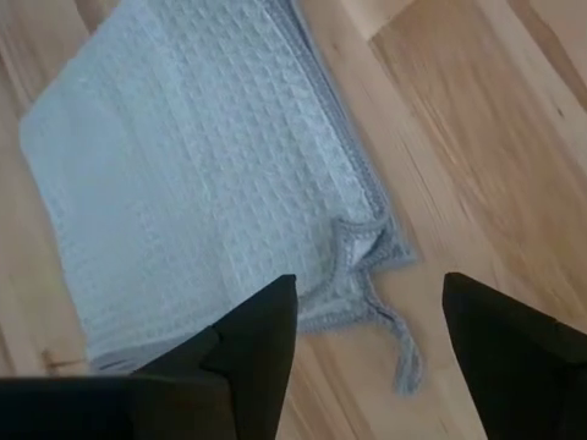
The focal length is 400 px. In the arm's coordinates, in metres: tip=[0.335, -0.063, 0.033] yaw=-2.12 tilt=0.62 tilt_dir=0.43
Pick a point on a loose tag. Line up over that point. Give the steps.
Loose tag: pixel (405, 352)
Spot straight below the gripper: (413, 274)
Offset right in the picture ≈ -0.004 m
Offset up in the picture ≈ -0.028 m
Picture right, in the arm's axes = (cos(yaw), sin(yaw)) = (cos(-2.12), sin(-2.12)) = (-0.522, -0.853)
Picture up, in the arm's axes = (-sin(yaw), cos(yaw)) = (0.853, -0.522)
Move = offset right × picture right + offset up × picture up = -0.004 × (-0.522, -0.853) + (-0.028) × (0.853, -0.522) = (-0.022, 0.018) m
Target = tip + move = (0.335, -0.063) + (-0.022, 0.018) = (0.313, -0.045) m
Distance to move = √((-0.022)² + 0.018²) = 0.028 m
Lined up before the move (within 0.02 m)? 0.028 ≥ 0.02, so no
